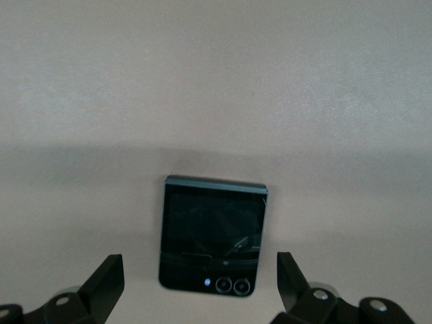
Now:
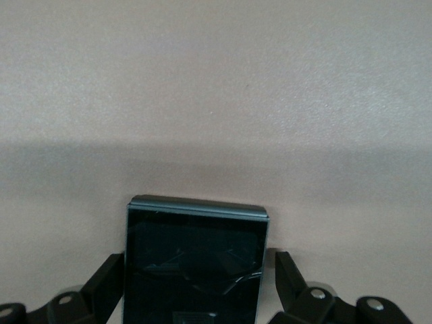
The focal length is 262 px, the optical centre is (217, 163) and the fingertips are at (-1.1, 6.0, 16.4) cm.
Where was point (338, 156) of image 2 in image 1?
[322, 147]
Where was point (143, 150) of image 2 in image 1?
[174, 141]
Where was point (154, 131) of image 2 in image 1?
[182, 127]
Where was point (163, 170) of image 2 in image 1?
[189, 156]
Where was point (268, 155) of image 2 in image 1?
[268, 146]
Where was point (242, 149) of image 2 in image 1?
[248, 141]
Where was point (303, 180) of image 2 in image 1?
[295, 165]
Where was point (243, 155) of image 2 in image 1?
[249, 146]
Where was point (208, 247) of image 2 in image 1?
[223, 214]
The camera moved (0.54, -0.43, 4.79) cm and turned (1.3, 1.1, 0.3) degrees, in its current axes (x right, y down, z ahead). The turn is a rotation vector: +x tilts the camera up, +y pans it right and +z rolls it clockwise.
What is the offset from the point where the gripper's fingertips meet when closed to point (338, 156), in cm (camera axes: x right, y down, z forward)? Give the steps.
Same point in image 1: (322, 147)
Lens distortion: small
Without the rotation = (322, 147) rotated by (-1.3, -1.1, -0.3) degrees = (316, 153)
Parallax in x = 316 - 338 = -22 px
Pixels from centre = 316 - 217 = 99 px
Depth = (focal length * move right - pixels from centre * move ahead) / parallax = (262 * 0.54 - 99 * 4.79) / (-22) = (141.48 - 474.21) / (-22) = -332.73 / (-22) = 15.1 cm
Right of the camera = (x - centre x) * depth / focal length = (338 - 217) * 15.1 / 262 = 7.0 cm
Down from the camera = (y - centre y) * depth / focal length = (156 - 163) * 15.1 / 262 = -0.4 cm
From the fingertips = (right, down, depth) - fingertips = (7.0, -0.4, 15.1) - (-1.1, 6.0, 16.4) = (8.1, -6.4, -1.3) cm
If I closed now, would that point be between the fingertips? no
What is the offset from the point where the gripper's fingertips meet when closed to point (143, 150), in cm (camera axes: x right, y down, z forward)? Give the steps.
Same point in image 1: (174, 141)
Lens distortion: small
Without the rotation = (174, 141) rotated by (-1.3, -1.1, -0.3) degrees = (169, 147)
Parallax in x = 169 - 143 = 26 px
Pixels from centre = 169 - 217 = -48 px
Depth = (focal length * move right - pixels from centre * move ahead) / parallax = (262 * 0.54 - (-48) * 4.79) / 26 = (141.48 - (-229.92)) / 26 = 371.4 / 26 = 14.3 cm
Right of the camera = (x - centre x) * depth / focal length = (143 - 217) * 14.3 / 262 = -4.0 cm
Down from the camera = (y - centre y) * depth / focal length = (150 - 163) * 14.3 / 262 = -0.7 cm
From the fingertips = (right, down, depth) - fingertips = (-4.0, -0.7, 14.3) - (-1.1, 6.0, 16.4) = (-2.9, -6.7, -2.1) cm
If I closed now, would that point be between the fingertips? no
